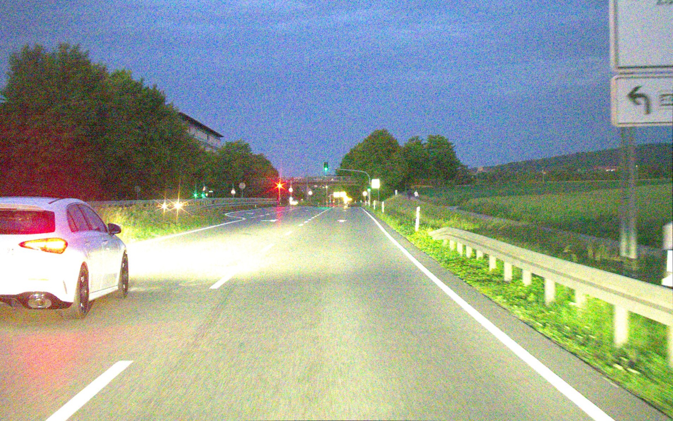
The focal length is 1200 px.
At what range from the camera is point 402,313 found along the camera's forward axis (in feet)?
49.1

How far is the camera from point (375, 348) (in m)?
11.7

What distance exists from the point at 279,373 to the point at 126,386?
133 centimetres

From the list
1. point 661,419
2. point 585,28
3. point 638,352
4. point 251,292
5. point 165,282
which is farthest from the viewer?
point 165,282

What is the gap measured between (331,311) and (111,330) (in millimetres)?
3327

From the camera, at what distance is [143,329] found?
43.1ft

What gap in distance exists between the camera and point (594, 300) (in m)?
14.1

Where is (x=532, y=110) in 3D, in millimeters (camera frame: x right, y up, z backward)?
(2413, 1159, -14606)

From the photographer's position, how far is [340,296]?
17365 mm

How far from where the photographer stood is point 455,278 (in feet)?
69.7

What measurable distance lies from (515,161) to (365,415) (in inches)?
276

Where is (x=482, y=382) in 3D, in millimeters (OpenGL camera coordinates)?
(1190, -1405, -9664)

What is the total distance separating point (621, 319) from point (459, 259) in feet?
48.5

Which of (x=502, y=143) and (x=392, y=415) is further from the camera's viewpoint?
(x=502, y=143)

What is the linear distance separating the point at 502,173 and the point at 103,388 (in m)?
7.04

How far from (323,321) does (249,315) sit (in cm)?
106

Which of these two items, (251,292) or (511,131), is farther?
(251,292)

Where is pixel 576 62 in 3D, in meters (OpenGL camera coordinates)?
(2.91, 1.71, -14.43)

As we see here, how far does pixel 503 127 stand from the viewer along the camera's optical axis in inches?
582

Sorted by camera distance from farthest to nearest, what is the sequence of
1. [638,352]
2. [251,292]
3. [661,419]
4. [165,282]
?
[165,282]
[251,292]
[638,352]
[661,419]

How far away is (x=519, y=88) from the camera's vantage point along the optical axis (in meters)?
14.7

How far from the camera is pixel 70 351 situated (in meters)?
11.4

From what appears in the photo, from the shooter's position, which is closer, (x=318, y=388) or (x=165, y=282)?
(x=318, y=388)
